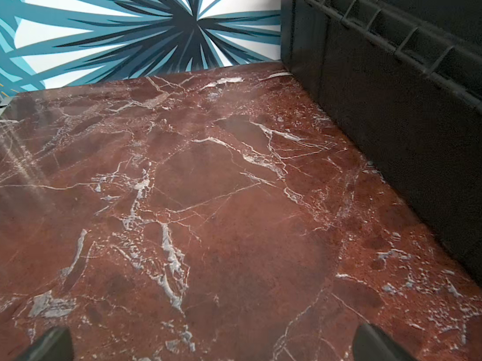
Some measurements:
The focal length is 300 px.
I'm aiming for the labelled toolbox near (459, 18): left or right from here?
right
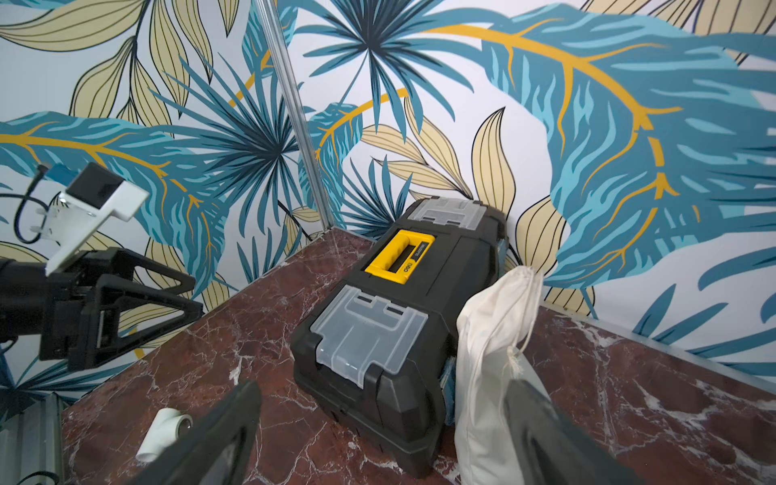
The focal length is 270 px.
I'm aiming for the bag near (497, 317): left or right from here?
right
